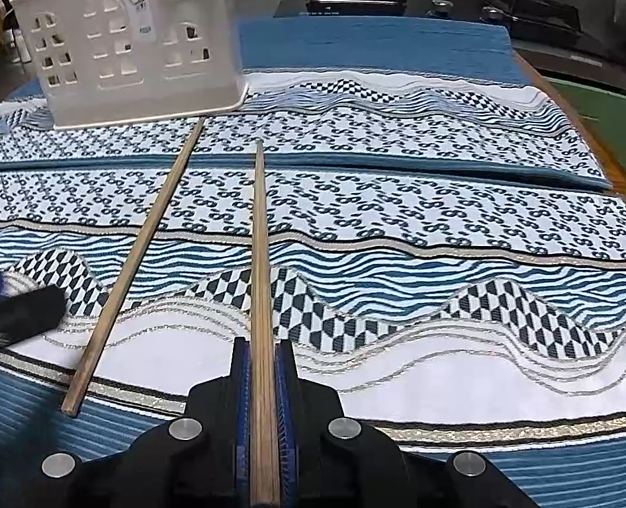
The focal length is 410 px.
- Measure how far the holder located at column 135, row 53 and the spot at pixel column 275, row 222 are from each other. [millimeters] Just the number.
= 192
- Tell me the distance from the viewpoint to the spot at pixel column 36, row 280. [millimeters] Just the number.
= 198
- Say the depth of the holder located at column 135, row 53. [millimeters] Just the number.
= 275
- From the spot at pixel column 467, row 32, how far is the spot at pixel column 51, row 376, in millimeters? Just the number.
= 545
- The spot at pixel column 114, row 346 from the spot at pixel column 371, row 134, distance, in millimeters? Just the number.
= 218
- Compare the depth of the spot at pixel column 114, row 346 and the spot at pixel column 467, row 32. Which is farther?
= spot at pixel column 467, row 32
